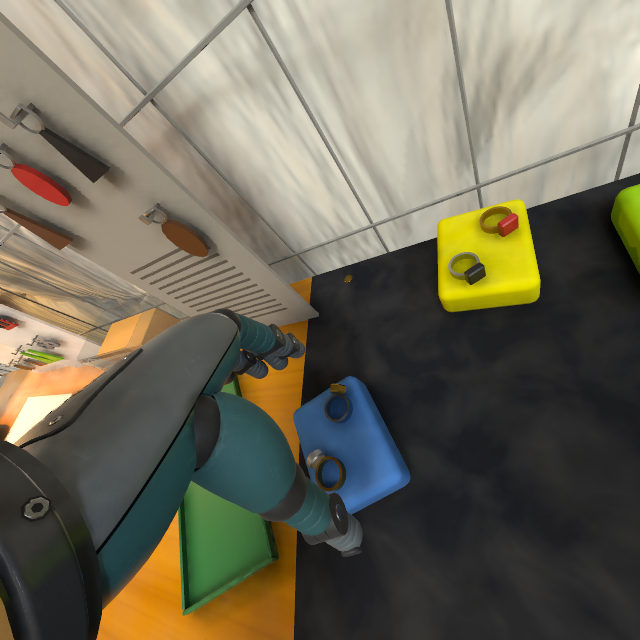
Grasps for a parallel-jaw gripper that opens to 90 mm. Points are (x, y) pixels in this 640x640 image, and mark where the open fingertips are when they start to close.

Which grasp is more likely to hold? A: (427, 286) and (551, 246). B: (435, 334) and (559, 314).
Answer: A

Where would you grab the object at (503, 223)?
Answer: [[428, 270], [551, 246]]

